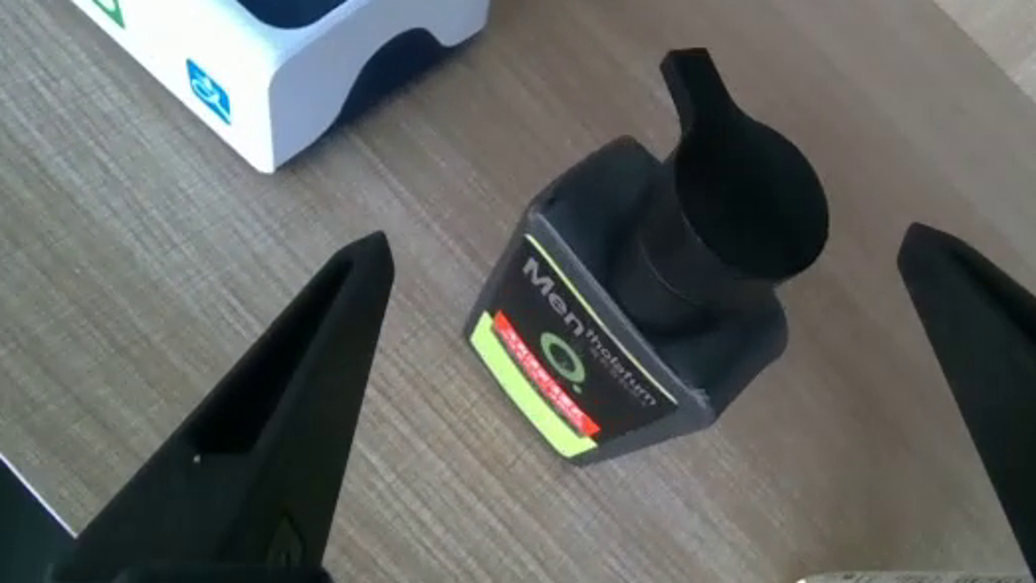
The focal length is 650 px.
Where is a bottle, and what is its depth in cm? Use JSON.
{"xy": [670, 355], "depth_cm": 13.5}
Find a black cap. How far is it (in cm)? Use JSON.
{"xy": [727, 236], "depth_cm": 10.8}
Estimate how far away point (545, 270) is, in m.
0.146
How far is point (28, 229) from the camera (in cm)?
18.5
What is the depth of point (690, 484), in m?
0.220
